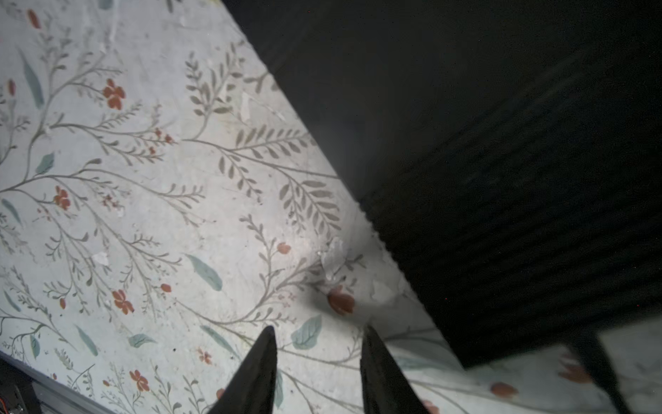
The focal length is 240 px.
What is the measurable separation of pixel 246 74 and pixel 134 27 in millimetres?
61

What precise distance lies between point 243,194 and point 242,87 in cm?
4.1

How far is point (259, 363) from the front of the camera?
7.0 cm

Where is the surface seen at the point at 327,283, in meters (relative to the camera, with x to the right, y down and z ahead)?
(-0.002, 0.031, 0.103)

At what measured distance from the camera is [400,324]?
0.321 feet

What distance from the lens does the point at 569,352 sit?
0.083 meters

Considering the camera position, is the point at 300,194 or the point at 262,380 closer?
the point at 262,380

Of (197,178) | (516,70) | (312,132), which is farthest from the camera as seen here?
(197,178)

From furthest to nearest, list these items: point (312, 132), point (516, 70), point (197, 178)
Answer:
point (197, 178), point (312, 132), point (516, 70)

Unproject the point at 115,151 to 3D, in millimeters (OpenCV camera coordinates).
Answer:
(-116, -28, 121)

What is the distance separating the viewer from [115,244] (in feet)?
0.461

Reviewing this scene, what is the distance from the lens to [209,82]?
96 millimetres

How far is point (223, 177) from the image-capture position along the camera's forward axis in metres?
0.105

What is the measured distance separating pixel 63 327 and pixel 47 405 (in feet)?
0.491

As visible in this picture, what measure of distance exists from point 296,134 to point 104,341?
0.218 meters

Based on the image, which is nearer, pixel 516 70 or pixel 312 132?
pixel 516 70

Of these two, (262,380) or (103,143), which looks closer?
(262,380)

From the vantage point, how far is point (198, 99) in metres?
0.099

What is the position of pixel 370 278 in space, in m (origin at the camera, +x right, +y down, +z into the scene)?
(0.016, 0.027, 0.097)

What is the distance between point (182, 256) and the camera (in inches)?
4.94

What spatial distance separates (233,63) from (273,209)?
56mm

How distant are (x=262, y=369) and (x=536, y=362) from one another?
0.304 ft

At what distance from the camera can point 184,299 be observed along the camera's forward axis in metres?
0.134
